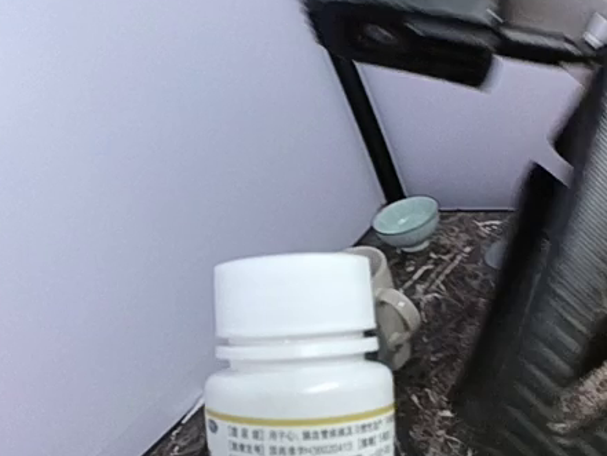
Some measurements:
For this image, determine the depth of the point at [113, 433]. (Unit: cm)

56.8 cm.

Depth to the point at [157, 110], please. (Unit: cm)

61.7 cm.

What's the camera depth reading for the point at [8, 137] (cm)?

48.0 cm.

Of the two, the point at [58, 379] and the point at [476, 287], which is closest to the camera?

The point at [58, 379].

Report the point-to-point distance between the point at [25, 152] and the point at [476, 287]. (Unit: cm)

60.4 cm.

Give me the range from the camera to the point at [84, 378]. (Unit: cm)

54.6 cm.

